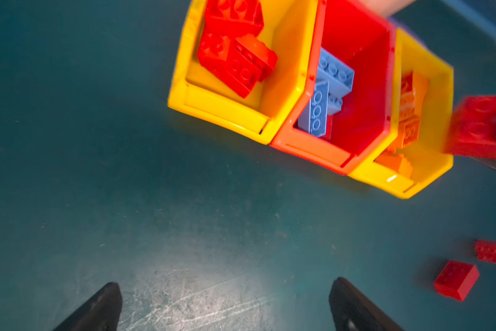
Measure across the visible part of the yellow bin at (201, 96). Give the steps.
True size ≈ 12.5 cm
Edges: (181, 33), (308, 60)
Apparent size = √((308 − 181)² + (60 − 33)²) = 130 px
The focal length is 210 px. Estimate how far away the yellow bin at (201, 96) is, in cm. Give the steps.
Depth = focal length × true size ÷ apparent size = 210 × 12.5 ÷ 130 = 20.2 cm
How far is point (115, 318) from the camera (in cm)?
8.5
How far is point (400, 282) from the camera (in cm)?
32.4
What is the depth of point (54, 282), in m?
0.186
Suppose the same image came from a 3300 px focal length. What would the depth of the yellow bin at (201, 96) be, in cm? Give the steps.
Depth = focal length × true size ÷ apparent size = 3300 × 12.5 ÷ 130 = 317.3 cm
